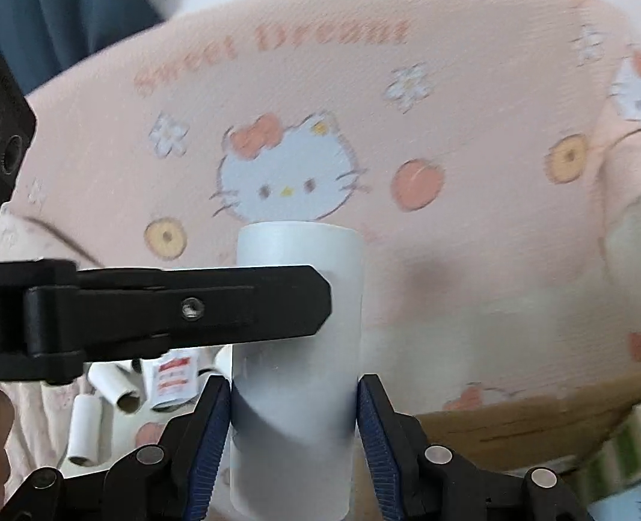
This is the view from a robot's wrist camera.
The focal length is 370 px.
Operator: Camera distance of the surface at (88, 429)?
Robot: Roughly 37.2 cm.
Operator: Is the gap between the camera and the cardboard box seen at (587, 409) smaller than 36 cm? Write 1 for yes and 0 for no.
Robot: 1
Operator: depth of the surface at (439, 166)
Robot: Roughly 44.6 cm.
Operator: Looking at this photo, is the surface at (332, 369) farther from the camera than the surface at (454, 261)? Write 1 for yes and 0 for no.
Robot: 0
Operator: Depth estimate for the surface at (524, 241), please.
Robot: Roughly 44.6 cm.
